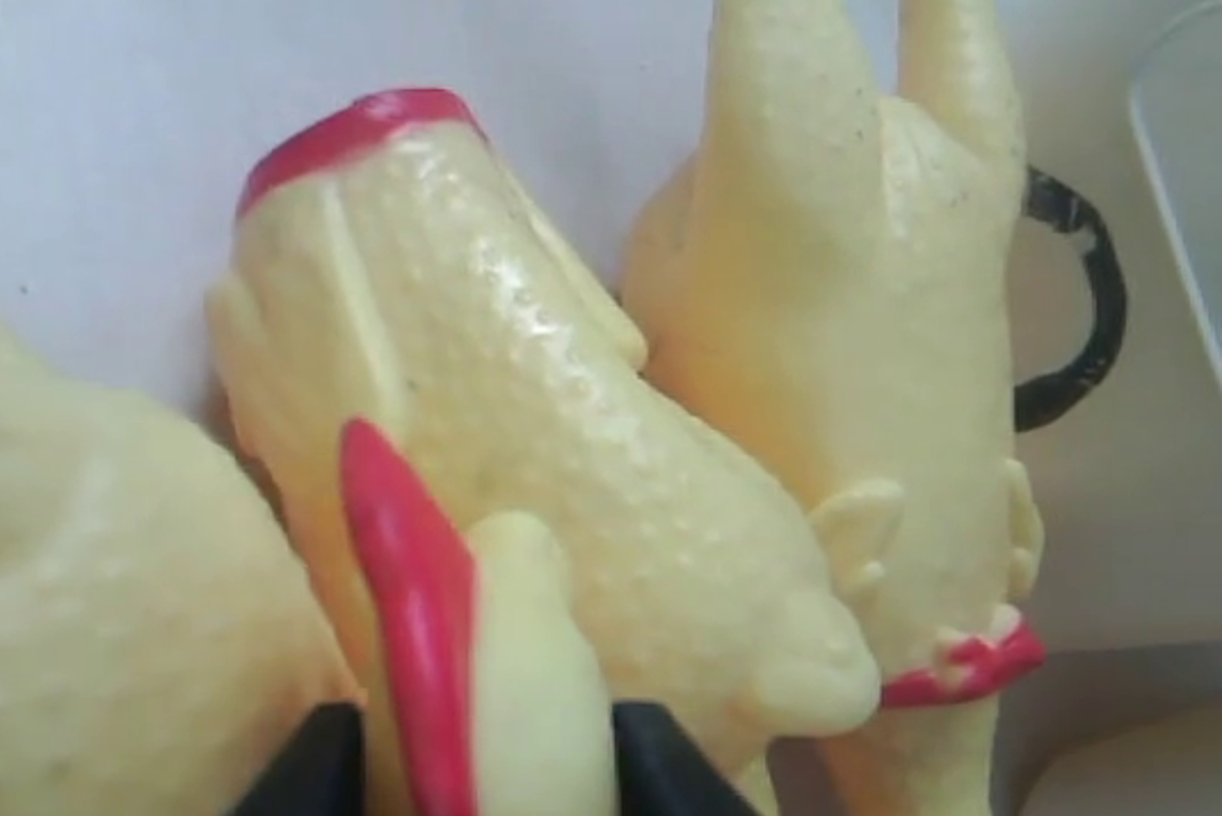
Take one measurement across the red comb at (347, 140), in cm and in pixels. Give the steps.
Actual size ≈ 3.7 cm
Endpoints: (246, 177), (459, 100)
Size in pixels = √((459 − 246)² + (177 − 100)²) = 226 px
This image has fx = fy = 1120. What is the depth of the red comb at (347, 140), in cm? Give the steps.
Depth = focal length × actual size ÷ size in pixels = 1120 × 3.7 ÷ 226 = 18.3 cm
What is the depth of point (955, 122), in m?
0.229
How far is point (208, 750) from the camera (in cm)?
10.6
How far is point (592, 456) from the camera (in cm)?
15.9
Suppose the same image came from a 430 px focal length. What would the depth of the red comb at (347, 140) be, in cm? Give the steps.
Depth = focal length × actual size ÷ size in pixels = 430 × 3.7 ÷ 226 = 7.0 cm
